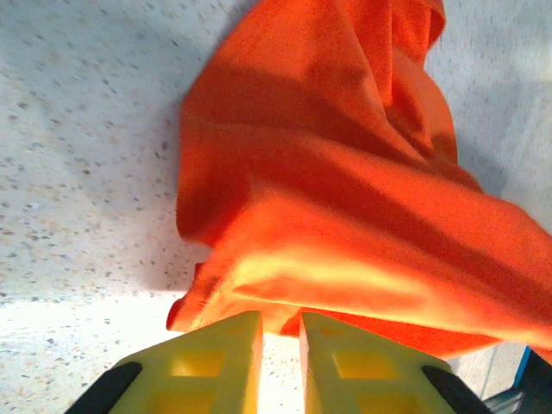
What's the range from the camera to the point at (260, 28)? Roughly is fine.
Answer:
about 20 centimeters
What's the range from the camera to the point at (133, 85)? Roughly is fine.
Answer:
about 17 centimeters
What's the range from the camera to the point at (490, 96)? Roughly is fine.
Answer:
about 35 centimeters
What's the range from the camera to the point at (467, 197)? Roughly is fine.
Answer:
about 23 centimeters
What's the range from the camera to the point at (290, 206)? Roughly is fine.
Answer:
about 16 centimeters
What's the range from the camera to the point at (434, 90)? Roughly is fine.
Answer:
about 27 centimeters
